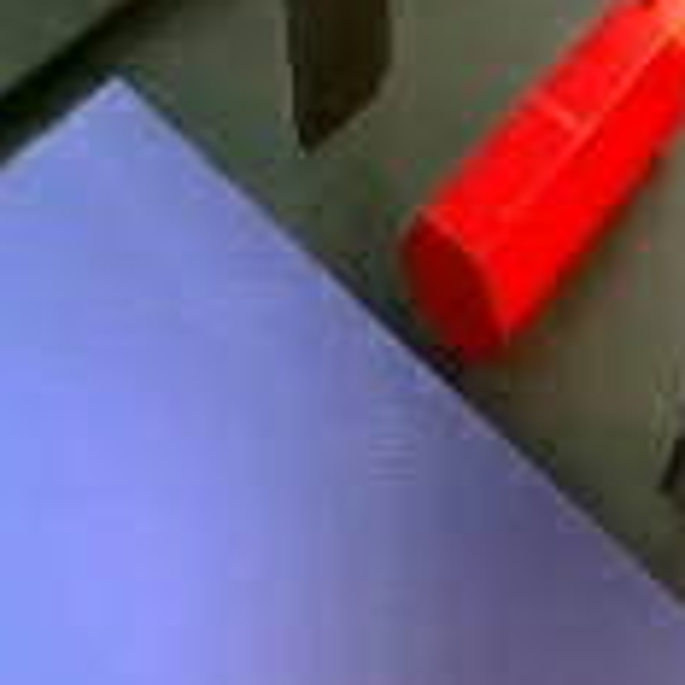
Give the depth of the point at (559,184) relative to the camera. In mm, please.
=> 145 mm
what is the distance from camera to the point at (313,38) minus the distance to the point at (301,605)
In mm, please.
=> 84 mm
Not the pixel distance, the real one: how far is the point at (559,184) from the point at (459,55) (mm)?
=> 53 mm
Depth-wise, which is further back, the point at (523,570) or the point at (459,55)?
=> the point at (459,55)
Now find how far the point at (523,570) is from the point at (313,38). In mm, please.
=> 101 mm
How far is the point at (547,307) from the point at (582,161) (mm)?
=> 20 mm
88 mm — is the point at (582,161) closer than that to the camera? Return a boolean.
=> false
